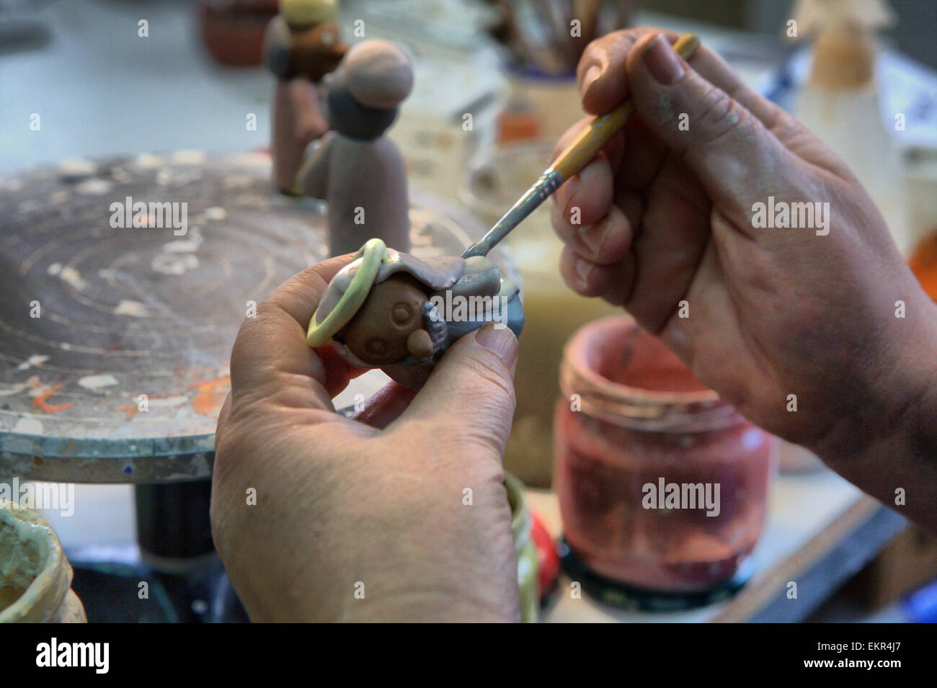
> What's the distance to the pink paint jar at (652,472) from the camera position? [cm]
56.6 cm
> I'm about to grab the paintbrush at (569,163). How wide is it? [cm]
0.9 cm
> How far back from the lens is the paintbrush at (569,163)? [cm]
50.7 cm
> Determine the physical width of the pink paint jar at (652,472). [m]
0.089 m
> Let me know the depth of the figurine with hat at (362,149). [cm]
52.0 cm
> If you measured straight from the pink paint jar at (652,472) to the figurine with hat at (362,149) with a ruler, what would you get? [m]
0.168 m
